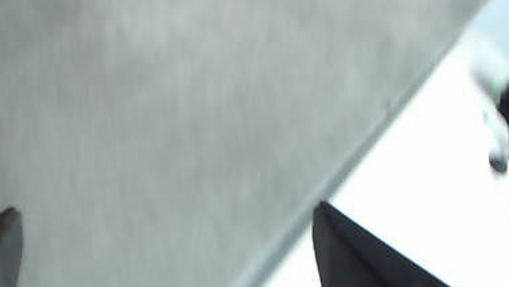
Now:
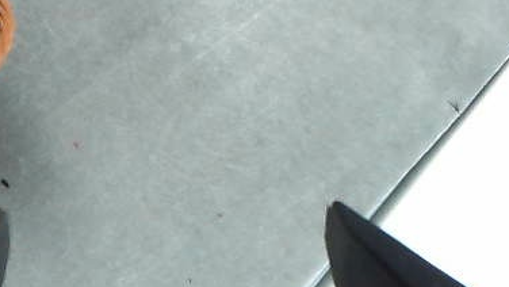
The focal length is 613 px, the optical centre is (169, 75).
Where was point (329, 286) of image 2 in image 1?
[269, 281]
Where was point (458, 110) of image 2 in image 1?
[389, 108]
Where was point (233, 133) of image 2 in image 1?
[169, 119]
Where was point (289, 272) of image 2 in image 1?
[222, 266]
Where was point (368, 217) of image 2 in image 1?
[303, 210]
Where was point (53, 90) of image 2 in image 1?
out of view
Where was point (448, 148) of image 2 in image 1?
[380, 144]
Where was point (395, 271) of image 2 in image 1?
on the gripper
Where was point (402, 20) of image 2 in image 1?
[338, 17]
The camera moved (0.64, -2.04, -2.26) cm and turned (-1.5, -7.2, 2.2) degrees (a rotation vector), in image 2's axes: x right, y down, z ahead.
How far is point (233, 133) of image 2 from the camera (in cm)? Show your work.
Match in image 1: (169, 119)
Lens distortion: small
Without the rotation = (169, 119) rotated by (1.5, 7.2, -2.2) degrees = (248, 102)
Disparity in y = 102 - 133 = -31 px
Pixels from centre = 102 - 75 = 27 px
Depth = (focal length * move down - pixels from centre * move ahead) / disparity = (613 * (-2.04) - 27 * (-2.26)) / (-31) = (-1250.52 - (-61.02)) / (-31) = -1189.5 / (-31) = 38.4 cm
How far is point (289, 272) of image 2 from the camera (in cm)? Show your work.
Match in image 1: (222, 266)
Lens distortion: small
Without the rotation = (222, 266) rotated by (1.5, 7.2, -2.2) degrees = (307, 248)
Disparity in y = 248 - 272 = -24 px
Pixels from centre = 248 - 75 = 173 px
Depth = (focal length * move down - pixels from centre * move ahead) / disparity = (613 * (-2.04) - 173 * (-2.26)) / (-24) = (-1250.52 - (-390.98)) / (-24) = -859.54 / (-24) = 35.8 cm
